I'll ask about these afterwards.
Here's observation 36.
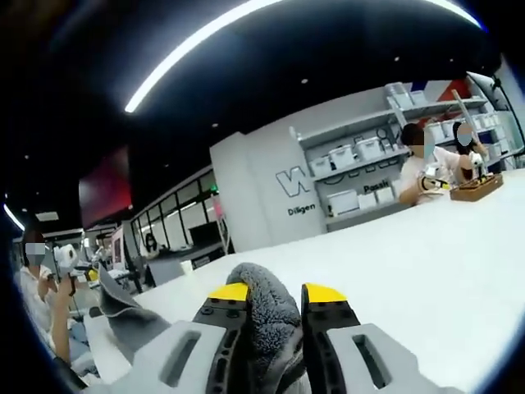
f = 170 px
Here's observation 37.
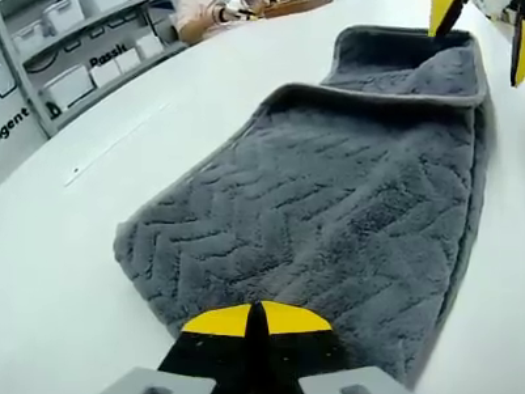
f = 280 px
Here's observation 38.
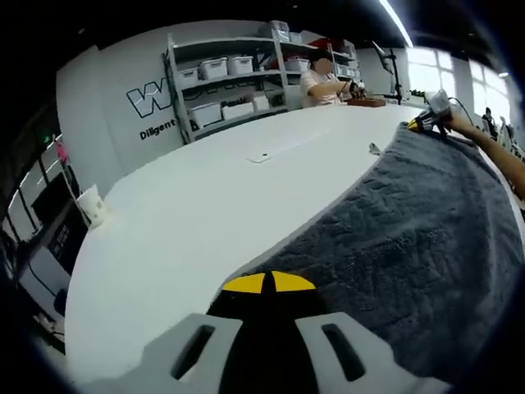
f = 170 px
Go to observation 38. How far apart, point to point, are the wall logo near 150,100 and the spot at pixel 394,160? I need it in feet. The segment joining the wall logo near 150,100 and the spot at pixel 394,160 has a length of 8.8 ft.
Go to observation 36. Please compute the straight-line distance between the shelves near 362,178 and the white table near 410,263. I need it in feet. The distance from the shelves near 362,178 to the white table near 410,263 is 8.1 ft.
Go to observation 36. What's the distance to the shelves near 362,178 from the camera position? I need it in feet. Measured from the camera, the shelves near 362,178 are 8.1 ft away.
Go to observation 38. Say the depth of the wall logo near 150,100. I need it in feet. The camera depth at the wall logo near 150,100 is 5.7 ft.
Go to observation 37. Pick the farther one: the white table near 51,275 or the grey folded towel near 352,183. From the camera's viewpoint, the farther of the white table near 51,275 and the grey folded towel near 352,183 is the white table.
